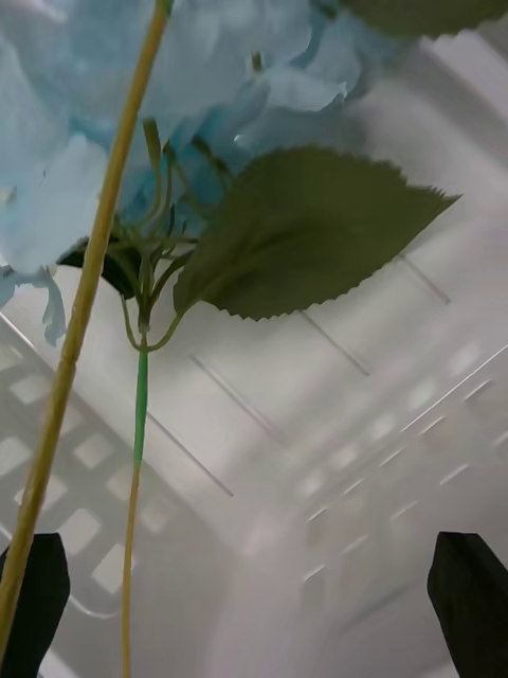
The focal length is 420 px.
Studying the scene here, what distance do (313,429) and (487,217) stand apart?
0.415 ft

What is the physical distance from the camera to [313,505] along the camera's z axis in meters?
0.22

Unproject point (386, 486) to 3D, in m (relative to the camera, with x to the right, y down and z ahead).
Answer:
(0.061, 0.067, 0.188)

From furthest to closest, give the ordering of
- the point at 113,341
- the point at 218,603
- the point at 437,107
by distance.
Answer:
1. the point at 113,341
2. the point at 218,603
3. the point at 437,107

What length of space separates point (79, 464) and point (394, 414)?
159 mm

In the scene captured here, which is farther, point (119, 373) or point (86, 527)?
point (119, 373)

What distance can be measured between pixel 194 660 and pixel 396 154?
0.23m

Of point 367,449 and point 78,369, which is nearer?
point 367,449

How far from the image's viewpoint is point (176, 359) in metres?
0.23

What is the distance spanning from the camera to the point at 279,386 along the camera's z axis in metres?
0.22

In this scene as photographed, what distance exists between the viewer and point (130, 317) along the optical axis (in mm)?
232

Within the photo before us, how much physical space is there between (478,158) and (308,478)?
17.1 centimetres

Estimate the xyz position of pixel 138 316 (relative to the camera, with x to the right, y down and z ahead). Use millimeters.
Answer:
(-62, -13, 228)

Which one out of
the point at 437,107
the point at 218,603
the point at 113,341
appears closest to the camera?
the point at 437,107

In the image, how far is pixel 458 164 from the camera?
6.78 inches

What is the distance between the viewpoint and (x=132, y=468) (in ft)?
0.75

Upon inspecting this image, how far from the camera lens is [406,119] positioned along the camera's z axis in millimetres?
174

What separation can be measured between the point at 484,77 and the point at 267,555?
9.63 inches

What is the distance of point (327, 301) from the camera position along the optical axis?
0.20m

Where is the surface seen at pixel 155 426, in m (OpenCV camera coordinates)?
(-0.057, 0.051, 0.244)

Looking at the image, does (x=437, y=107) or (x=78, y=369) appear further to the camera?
(x=78, y=369)

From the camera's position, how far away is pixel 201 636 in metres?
0.19

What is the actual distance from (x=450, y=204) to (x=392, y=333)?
6.0 centimetres
